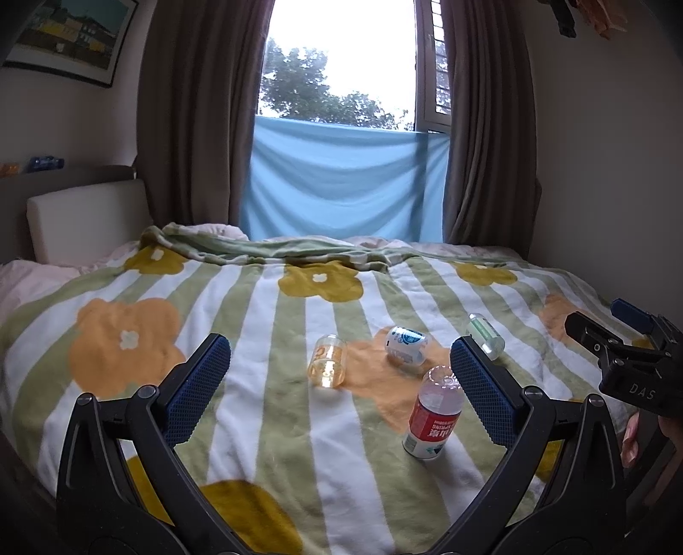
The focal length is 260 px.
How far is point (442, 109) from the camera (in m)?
1.23
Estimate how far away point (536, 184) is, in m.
1.15
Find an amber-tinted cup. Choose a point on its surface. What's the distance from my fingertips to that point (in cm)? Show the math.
Where the fingertips would meet: pixel (341, 331), depth ≈ 13.1 cm
Amber-tinted cup: pixel (327, 361), depth ≈ 39.0 cm
Ahead = object depth - fingertip depth = 39.0 - 13.1 = 25.9 cm
Right of the fingertips ≈ -2.3 cm
Down from the fingertips ≈ 11.9 cm
Total distance = sqrt(ahead^2 + right^2 + down^2) = sqrt(25.9^2 + (-2.3)^2 + 11.9^2) = 28.6 cm
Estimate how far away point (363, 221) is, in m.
1.36
